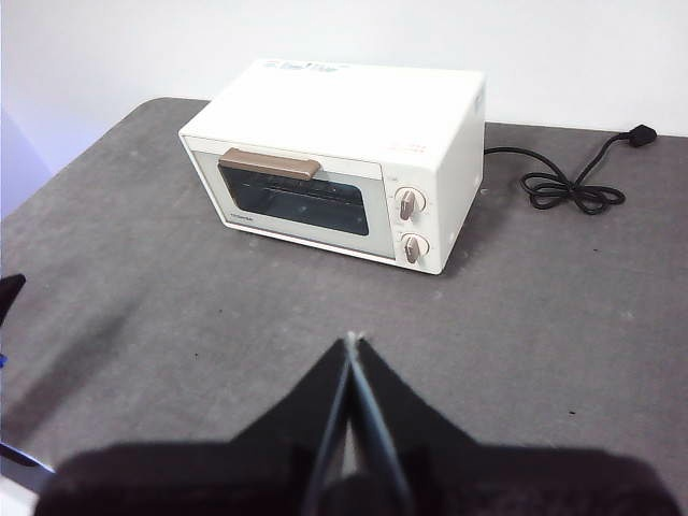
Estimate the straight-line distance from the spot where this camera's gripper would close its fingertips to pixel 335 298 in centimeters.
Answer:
53.8

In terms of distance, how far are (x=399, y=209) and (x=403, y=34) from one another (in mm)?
415

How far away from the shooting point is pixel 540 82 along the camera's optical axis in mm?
810

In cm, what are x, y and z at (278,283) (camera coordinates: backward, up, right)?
(-70.5, -3.9, -10.8)

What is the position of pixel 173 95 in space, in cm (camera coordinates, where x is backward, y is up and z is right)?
(-112.8, 37.4, -41.5)

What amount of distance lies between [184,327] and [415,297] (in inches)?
12.70

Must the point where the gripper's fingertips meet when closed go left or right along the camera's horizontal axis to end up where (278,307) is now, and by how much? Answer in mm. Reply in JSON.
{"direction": "left", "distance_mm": 103}

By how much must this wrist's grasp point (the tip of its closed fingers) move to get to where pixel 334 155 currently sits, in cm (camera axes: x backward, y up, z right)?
(-42.1, 14.2, -2.0)

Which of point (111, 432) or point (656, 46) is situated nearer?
point (111, 432)

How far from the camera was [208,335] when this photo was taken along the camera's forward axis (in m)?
0.66

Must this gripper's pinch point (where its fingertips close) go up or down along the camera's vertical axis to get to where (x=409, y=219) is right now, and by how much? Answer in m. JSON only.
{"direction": "up", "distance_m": 0.070}

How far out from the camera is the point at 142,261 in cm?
77.7

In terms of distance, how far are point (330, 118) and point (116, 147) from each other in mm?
643

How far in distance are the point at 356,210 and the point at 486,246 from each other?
0.684 feet

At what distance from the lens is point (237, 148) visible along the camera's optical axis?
2.025 ft

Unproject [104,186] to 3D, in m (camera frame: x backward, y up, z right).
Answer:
(-0.938, 0.135, -0.478)

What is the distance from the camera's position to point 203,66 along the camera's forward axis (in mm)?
1037

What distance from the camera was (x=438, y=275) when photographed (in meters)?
0.67

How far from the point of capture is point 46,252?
32.60 inches

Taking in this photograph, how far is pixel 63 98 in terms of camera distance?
1269 millimetres

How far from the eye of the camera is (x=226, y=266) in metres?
0.74

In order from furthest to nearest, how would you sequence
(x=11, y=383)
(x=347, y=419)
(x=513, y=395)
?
(x=11, y=383) → (x=513, y=395) → (x=347, y=419)

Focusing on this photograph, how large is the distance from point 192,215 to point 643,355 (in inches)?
27.34

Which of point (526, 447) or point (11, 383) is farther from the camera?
point (11, 383)

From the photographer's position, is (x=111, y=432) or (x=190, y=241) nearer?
(x=111, y=432)

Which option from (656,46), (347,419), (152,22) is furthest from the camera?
(152,22)

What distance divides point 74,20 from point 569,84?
103.8cm
